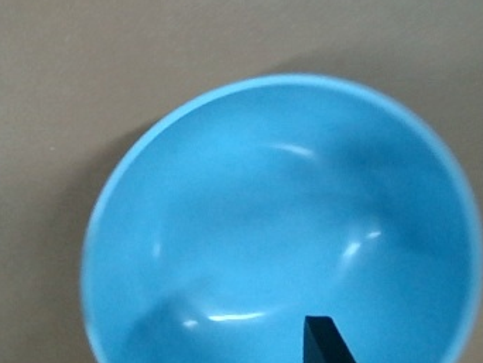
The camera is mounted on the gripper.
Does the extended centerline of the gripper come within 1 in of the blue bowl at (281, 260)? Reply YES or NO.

NO.

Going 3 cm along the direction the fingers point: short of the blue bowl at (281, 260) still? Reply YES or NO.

YES.

